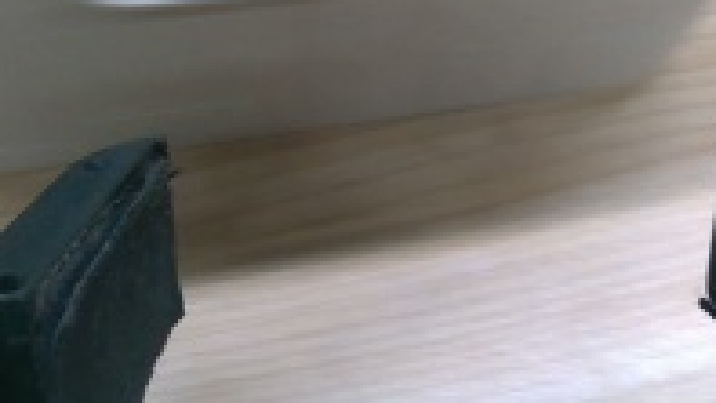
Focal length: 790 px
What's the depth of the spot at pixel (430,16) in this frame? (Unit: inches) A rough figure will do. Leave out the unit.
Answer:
5
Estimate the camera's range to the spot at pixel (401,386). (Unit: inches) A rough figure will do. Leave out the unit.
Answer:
6
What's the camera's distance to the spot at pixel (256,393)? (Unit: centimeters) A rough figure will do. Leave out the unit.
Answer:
14
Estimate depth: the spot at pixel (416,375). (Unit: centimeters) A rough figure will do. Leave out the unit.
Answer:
14
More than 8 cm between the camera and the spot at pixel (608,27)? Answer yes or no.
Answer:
Yes
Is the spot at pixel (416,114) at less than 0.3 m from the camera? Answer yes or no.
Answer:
Yes
